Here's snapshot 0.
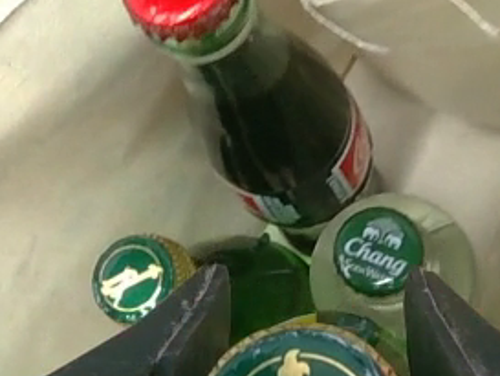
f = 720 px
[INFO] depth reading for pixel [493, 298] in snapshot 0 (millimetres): 342
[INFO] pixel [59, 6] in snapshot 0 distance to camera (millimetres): 211
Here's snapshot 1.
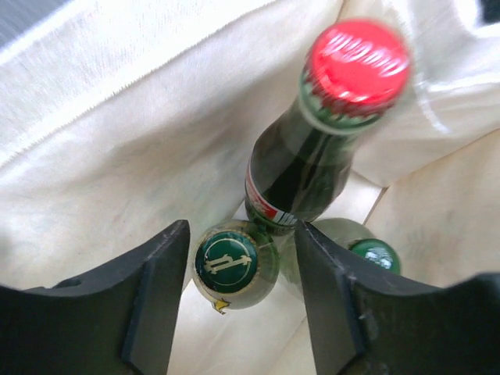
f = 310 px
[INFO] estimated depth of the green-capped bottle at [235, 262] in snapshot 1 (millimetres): 125
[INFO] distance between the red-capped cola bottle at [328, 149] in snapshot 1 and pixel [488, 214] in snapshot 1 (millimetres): 97
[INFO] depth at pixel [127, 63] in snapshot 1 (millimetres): 104
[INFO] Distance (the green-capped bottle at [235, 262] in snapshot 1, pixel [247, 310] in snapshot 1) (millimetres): 190
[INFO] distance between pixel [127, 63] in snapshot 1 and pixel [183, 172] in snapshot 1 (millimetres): 105
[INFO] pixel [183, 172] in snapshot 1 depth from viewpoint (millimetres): 205
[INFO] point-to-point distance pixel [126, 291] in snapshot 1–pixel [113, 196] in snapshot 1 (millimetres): 107
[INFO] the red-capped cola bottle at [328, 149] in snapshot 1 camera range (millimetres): 119
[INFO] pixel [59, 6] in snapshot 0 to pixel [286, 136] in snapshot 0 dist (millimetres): 75
